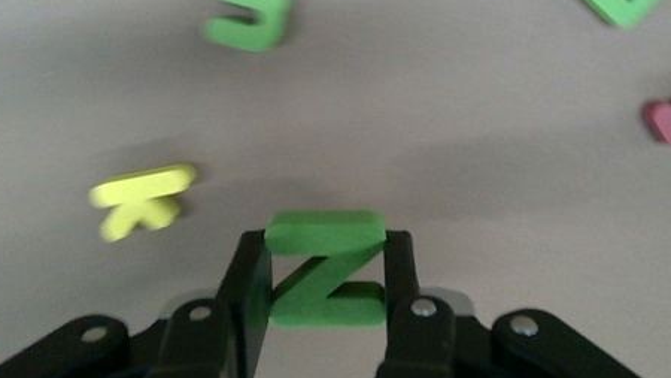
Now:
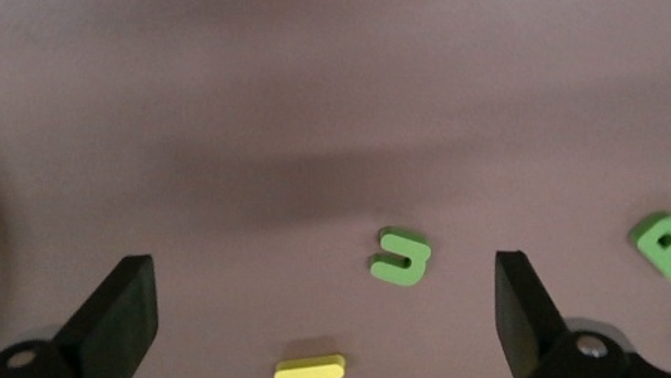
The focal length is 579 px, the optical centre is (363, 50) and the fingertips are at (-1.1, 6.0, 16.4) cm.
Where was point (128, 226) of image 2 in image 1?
out of view
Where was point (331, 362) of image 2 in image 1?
[168, 169]
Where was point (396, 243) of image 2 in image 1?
out of view
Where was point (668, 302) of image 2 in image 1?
[617, 60]
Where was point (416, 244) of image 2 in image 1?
out of view
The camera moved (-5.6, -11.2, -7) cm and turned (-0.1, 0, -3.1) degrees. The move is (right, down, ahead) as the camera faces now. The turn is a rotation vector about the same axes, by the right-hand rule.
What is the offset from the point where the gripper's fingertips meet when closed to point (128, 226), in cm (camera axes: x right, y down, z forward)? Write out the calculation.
Same point in image 1: out of view, so can't triangulate
Estimated depth ≈ 27.2 cm
Right of the camera = (x - centre x) * depth / focal length = (128 - 363) * 27.2 / 579 = -11.0 cm
Down from the camera = (y - centre y) * depth / focal length = (226 - 50) * 27.2 / 579 = 8.3 cm
From the fingertips = (right, down, depth) - fingertips = (-11.0, 8.3, 27.2) - (-1.1, 6.0, 16.4) = (-9.9, 2.3, 10.8) cm
Between the fingers? no
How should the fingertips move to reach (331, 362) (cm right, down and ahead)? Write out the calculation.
Same point in image 1: (168, 169)
Lens distortion: small
Without the rotation = (168, 169) rotated by (0.1, 0, 3.1) degrees = (162, 157)
Shift in y = 157 - 362 = -205 px
Pixels from centre = 157 - 50 = 107 px
Depth = (focal length * move down - pixels from centre * move ahead) / shift = (579 * (-11.2) - 107 * (-7)) / (-205) = (-6484.8 - (-749)) / (-205) = -5735.8 / (-205) = 28.0 cm
Right of the camera = (x - centre x) * depth / focal length = (331 - 363) * 28.0 / 579 = -1.5 cm
Down from the camera = (y - centre y) * depth / focal length = (362 - 50) * 28.0 / 579 = 15.1 cm
From the fingertips = (right, down, depth) - fingertips = (-1.5, 15.1, 28.0) - (-1.1, 6.0, 16.4) = (-0.4, 9.1, 11.6) cm
Between the fingers? no
